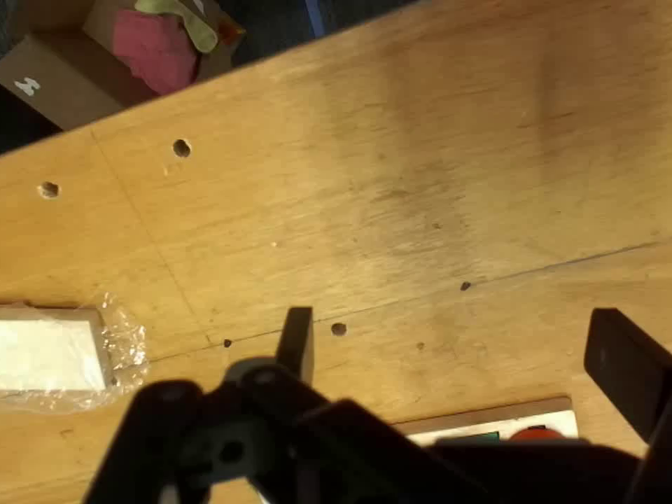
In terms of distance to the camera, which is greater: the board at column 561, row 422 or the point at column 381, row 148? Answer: the board at column 561, row 422
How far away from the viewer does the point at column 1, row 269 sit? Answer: about 31.1 centimeters
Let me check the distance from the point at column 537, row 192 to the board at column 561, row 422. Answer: about 14.6 centimeters
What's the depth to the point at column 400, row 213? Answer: about 26.5 centimeters
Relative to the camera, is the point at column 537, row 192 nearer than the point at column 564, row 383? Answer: yes
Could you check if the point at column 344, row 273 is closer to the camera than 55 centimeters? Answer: yes
